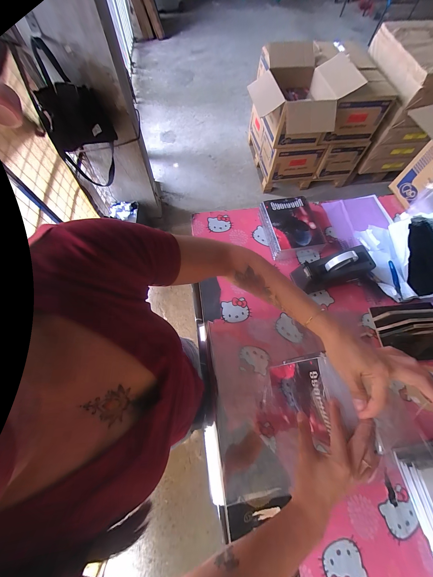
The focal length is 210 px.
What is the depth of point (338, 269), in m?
0.58
